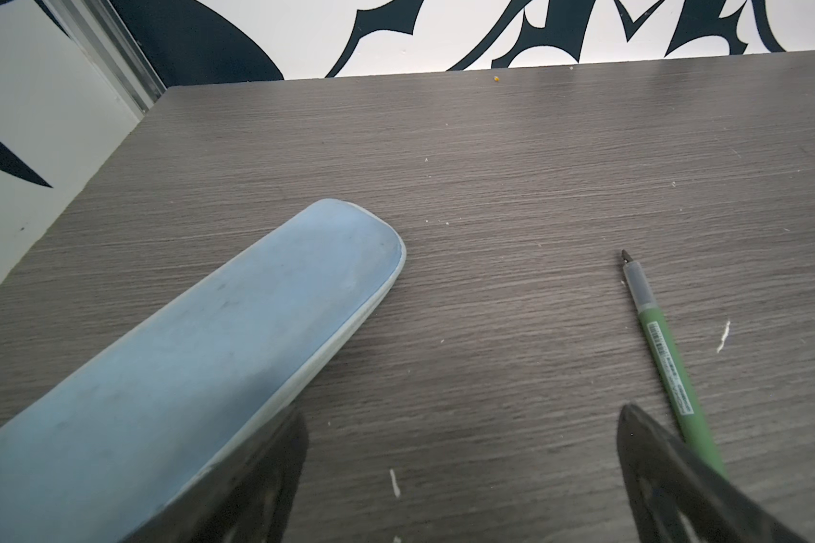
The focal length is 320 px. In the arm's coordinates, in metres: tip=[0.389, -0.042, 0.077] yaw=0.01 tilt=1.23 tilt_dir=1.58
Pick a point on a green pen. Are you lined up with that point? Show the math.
Green pen: pixel (667, 361)
Spot straight below the gripper: (454, 471)
Offset right in the image ~ 0.109 m
Offset up in the image ~ 0.044 m
Image right, in the arm's axes = (cos(yaw), sin(yaw)) = (cos(0.01), sin(0.01)) = (1.000, 0.010)
Image up, in the arm's axes = (-sin(yaw), cos(yaw)) = (-0.010, 1.000)
Move = offset right * image right + offset up * image up = 0.109 * (1.000, 0.010) + 0.044 * (-0.010, 1.000) = (0.109, 0.045) m
Target = tip + move = (0.389, -0.042) + (0.109, 0.045) = (0.498, 0.003) m
Length of the move = sqrt(0.109**2 + 0.045**2) = 0.118 m
Lined up (within 0.02 m)? 0.118 >= 0.02, so no
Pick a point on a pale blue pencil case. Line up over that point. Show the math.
Pale blue pencil case: pixel (183, 366)
Spot straight below the gripper: (454, 471)
Offset right in the image ~ -0.111 m
Offset up in the image ~ 0.028 m
Image right, in the arm's axes = (cos(yaw), sin(yaw)) = (cos(0.01), sin(0.01)) = (1.000, 0.010)
Image up, in the arm's axes = (-sin(yaw), cos(yaw)) = (-0.010, 1.000)
Move = offset right * image right + offset up * image up = -0.111 * (1.000, 0.010) + 0.028 * (-0.010, 1.000) = (-0.111, 0.027) m
Target = tip + move = (0.389, -0.042) + (-0.111, 0.027) = (0.278, -0.015) m
Length of the move = sqrt((-0.111)**2 + 0.027**2) = 0.114 m
Lined up already (within 0.02 m)? 0.114 >= 0.02, so no
